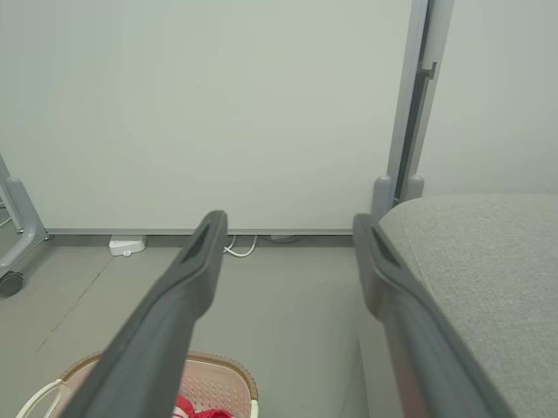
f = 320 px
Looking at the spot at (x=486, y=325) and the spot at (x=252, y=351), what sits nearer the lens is the spot at (x=486, y=325).
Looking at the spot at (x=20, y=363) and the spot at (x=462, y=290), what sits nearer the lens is the spot at (x=462, y=290).
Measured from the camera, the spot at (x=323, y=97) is 67.1 cm away.
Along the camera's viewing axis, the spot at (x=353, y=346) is 64.5 cm out.
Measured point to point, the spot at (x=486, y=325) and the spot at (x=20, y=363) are 82.3 cm apart.
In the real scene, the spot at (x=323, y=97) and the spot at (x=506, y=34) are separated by 37.2 cm, point to point.
